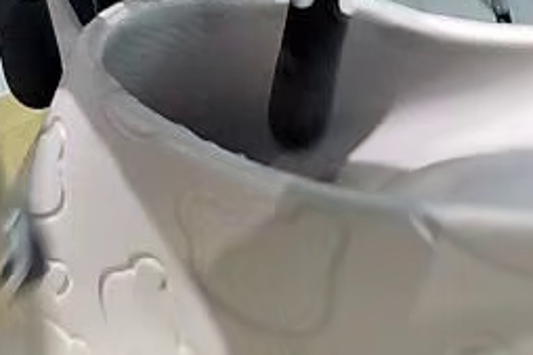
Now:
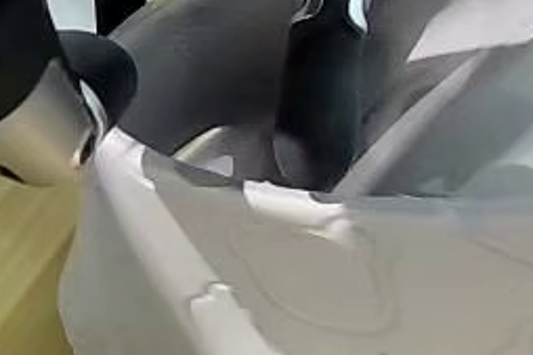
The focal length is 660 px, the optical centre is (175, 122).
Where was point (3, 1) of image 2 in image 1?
on the gripper
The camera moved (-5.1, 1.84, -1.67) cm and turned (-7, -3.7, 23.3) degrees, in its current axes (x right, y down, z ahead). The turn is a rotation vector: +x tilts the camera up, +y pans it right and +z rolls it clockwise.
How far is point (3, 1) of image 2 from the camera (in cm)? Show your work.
In image 1: it moves with the camera, so can't triangulate
Depth: about 7.0 cm
